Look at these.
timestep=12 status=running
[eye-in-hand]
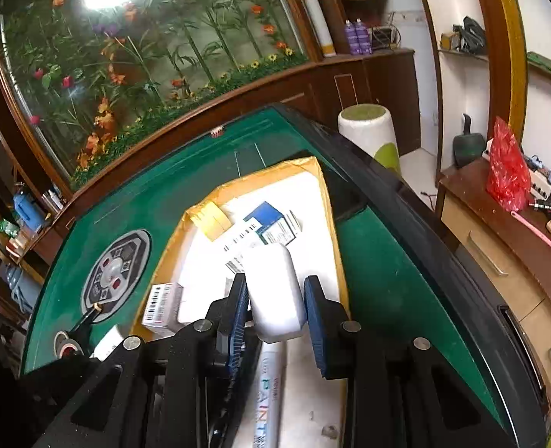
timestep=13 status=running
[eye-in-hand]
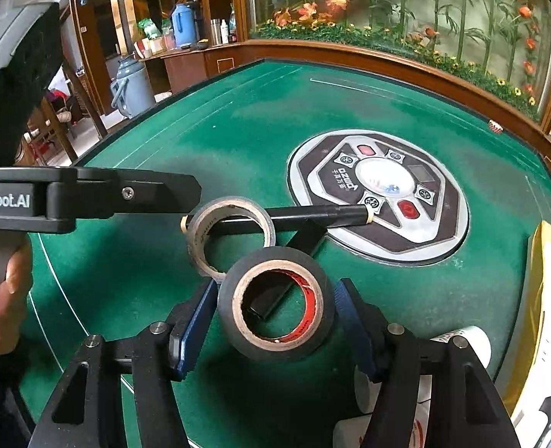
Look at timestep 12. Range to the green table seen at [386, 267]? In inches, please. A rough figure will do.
~7in

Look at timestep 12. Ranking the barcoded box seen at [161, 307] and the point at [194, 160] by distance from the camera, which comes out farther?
the point at [194, 160]

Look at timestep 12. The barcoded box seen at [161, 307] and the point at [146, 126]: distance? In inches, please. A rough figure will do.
~52in

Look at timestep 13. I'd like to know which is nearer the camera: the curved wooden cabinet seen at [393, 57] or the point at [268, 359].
the point at [268, 359]

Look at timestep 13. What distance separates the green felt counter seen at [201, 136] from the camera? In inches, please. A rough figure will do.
~11in

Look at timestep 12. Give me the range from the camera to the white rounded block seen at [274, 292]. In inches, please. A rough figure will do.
~4in

